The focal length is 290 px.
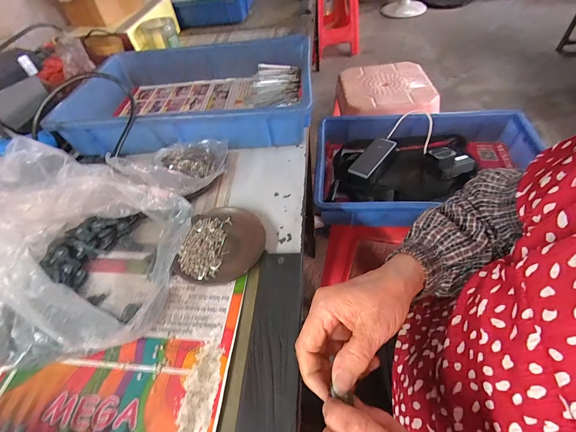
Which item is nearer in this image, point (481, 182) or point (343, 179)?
point (481, 182)

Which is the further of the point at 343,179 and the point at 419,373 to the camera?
the point at 343,179

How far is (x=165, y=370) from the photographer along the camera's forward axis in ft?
0.932

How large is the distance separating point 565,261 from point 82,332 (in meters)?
0.408

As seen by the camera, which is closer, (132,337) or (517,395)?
(517,395)

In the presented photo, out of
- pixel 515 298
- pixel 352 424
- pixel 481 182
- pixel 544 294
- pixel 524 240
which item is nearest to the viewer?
pixel 352 424

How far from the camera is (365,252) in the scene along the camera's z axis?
72.7 centimetres

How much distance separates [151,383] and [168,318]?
63 millimetres

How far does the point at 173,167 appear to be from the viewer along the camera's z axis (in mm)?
475

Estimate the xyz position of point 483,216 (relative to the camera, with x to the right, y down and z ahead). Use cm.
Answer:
(21.6, 0.1, 32.3)

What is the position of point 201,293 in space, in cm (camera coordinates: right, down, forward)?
(-9.8, 8.8, 33.2)

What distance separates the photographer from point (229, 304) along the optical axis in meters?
0.319

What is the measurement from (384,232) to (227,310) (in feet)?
1.361

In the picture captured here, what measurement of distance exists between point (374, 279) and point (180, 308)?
8.36 inches

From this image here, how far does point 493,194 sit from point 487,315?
14.7 cm

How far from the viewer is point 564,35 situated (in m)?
1.645

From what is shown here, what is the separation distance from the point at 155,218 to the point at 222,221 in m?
0.090

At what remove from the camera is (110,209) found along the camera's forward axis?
37.0cm

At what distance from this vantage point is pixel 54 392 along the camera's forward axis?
281 mm

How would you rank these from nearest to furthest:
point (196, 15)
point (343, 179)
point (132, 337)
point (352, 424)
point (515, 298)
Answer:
1. point (352, 424)
2. point (515, 298)
3. point (132, 337)
4. point (343, 179)
5. point (196, 15)

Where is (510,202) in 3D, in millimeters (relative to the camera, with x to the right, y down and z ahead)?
(234, -14, 306)

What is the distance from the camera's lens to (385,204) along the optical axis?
0.509m

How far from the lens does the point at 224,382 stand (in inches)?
10.66
